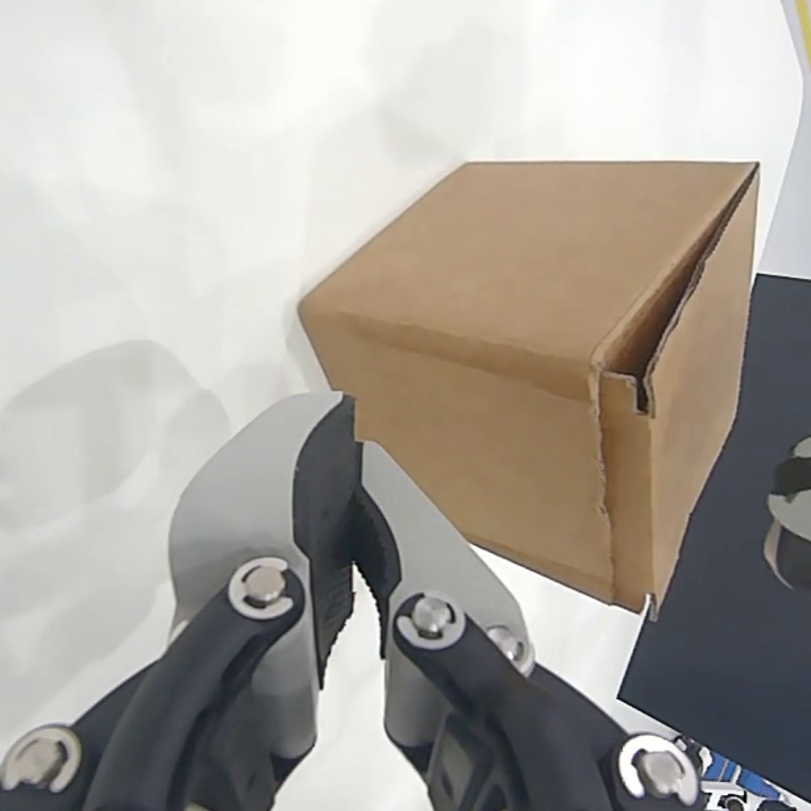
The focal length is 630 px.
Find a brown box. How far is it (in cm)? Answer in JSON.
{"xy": [541, 336], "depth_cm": 11.7}
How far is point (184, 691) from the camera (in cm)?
6.8
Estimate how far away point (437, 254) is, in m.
0.150
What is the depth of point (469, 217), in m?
0.158
